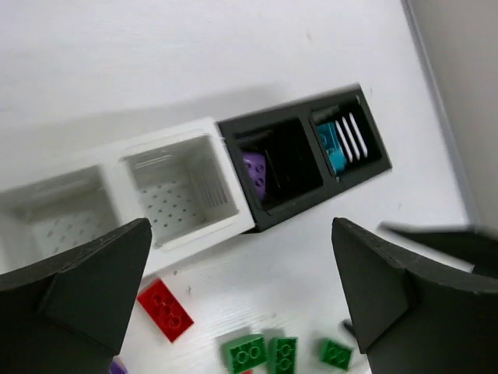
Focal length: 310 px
> Turn the picture a quarter turn clockwise: would the green brick at (x=246, y=352) be below or above the green lego at (x=334, y=354)?
above
> Along the image's horizontal, which way should someone push the green brick at (x=246, y=352) to move it toward the green lego at (x=334, y=354), left or right?
right
